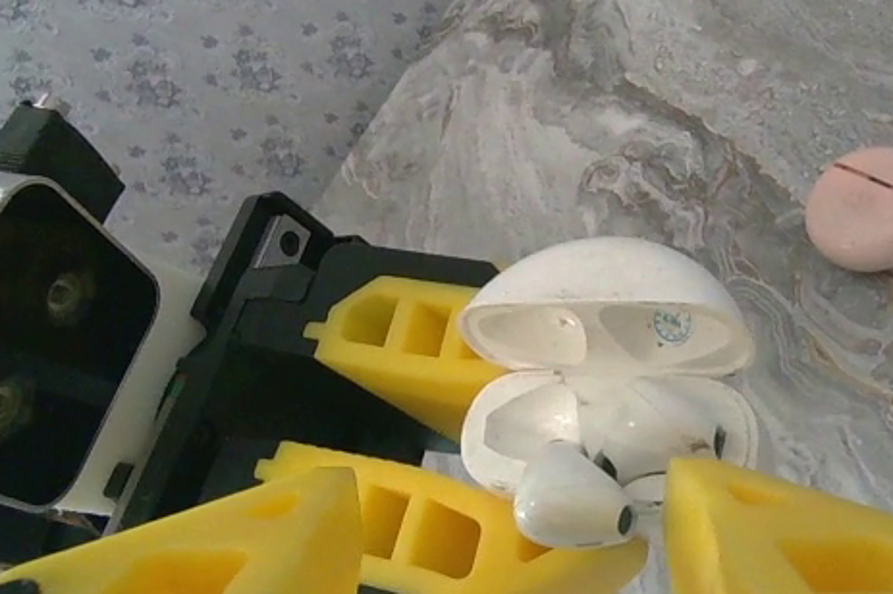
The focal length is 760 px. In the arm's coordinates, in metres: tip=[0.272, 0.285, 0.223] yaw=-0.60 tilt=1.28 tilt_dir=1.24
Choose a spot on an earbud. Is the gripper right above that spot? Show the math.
Earbud: at (571, 506)
Spot straight below the gripper: (567, 519)
Offset right in the picture ≈ 0.000 m
Offset up in the picture ≈ 0.001 m
Picture right, in the arm's axes = (cos(yaw), sin(yaw)) = (cos(-0.60), sin(-0.60)) = (0.825, -0.565)
Picture up, in the arm's axes = (-sin(yaw), cos(yaw)) = (0.565, 0.825)
Move = offset right * picture right + offset up * picture up = 0.000 * (0.825, -0.565) + 0.001 * (0.565, 0.825) = (0.001, 0.001) m
Goal = tip + move = (0.272, 0.285) + (0.001, 0.001) = (0.273, 0.286) m
Distance to move = sqrt(0.001^2 + 0.001^2) = 0.001 m
Lined up (within 0.02 m)? 0.001 < 0.02, so yes
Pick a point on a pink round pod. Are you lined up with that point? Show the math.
Pink round pod: at (876, 207)
Spot straight below the gripper: (567, 519)
Offset right in the picture ≈ 0.024 m
Offset up in the picture ≈ 0.149 m
Picture right, in the arm's axes = (cos(yaw), sin(yaw)) = (cos(-0.60), sin(-0.60)) = (0.825, -0.565)
Picture up, in the arm's axes = (-sin(yaw), cos(yaw)) = (0.565, 0.825)
Move = offset right * picture right + offset up * picture up = 0.024 * (0.825, -0.565) + 0.149 * (0.565, 0.825) = (0.104, 0.109) m
Goal = tip + move = (0.272, 0.285) + (0.104, 0.109) = (0.376, 0.394) m
Distance to move = sqrt(0.104^2 + 0.109^2) = 0.151 m
Lined up (within 0.02 m)? 0.151 >= 0.02, so no
